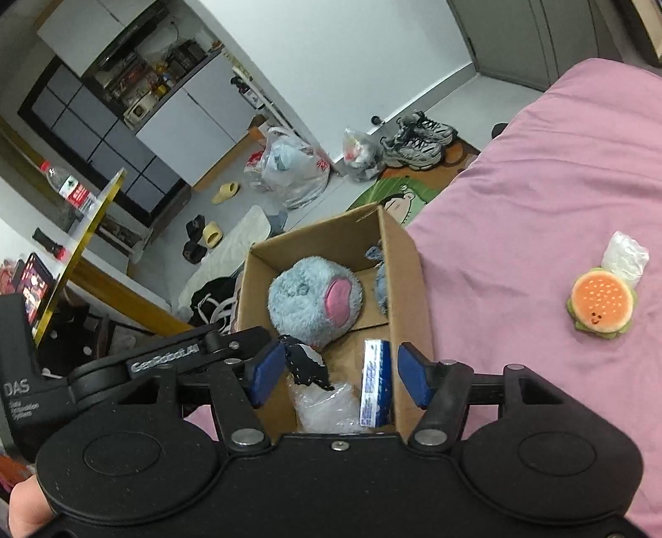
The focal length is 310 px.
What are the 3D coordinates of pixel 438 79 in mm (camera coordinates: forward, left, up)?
(1172, -484, 867)

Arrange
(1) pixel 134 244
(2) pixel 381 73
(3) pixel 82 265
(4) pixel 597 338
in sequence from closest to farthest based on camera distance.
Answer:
(4) pixel 597 338 < (3) pixel 82 265 < (2) pixel 381 73 < (1) pixel 134 244

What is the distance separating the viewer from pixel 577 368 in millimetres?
179

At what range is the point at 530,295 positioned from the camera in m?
0.234

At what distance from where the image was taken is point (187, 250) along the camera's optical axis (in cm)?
159.6

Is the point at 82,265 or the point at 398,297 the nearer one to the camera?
the point at 398,297

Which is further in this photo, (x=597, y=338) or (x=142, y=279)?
(x=142, y=279)

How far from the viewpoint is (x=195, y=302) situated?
1099 mm

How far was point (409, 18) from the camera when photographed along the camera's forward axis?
94.9cm

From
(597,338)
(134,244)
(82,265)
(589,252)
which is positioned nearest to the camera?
(597,338)

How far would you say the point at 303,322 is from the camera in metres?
0.276

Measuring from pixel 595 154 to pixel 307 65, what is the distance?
1024 mm

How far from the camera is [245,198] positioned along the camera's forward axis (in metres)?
1.664

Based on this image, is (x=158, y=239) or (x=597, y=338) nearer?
(x=597, y=338)

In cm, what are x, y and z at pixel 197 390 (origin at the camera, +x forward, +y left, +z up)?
(8.1, 4.0, -3.6)

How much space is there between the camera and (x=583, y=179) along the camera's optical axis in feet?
0.781

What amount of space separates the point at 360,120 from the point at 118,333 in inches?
56.03

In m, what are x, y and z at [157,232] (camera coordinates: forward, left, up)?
(2.400, 1.514, 0.316)

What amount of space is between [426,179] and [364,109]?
0.424 m

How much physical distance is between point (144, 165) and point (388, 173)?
2.252m

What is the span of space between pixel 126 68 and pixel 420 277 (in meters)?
2.717

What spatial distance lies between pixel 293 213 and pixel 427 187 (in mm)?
595

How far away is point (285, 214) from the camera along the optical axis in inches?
53.18
